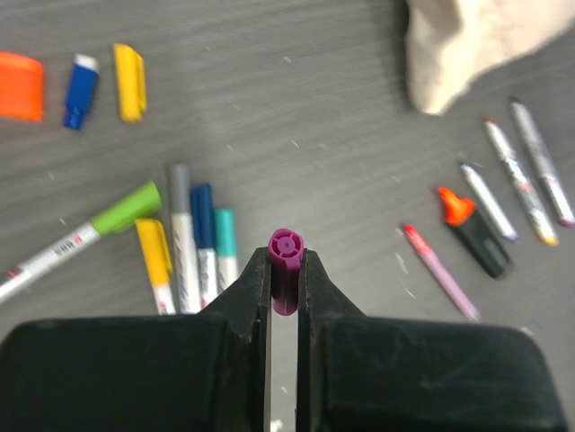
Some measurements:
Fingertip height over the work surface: 0.092 m
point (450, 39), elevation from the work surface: 0.051 m
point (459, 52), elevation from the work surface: 0.048 m
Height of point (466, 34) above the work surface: 0.055 m
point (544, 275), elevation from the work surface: 0.000 m
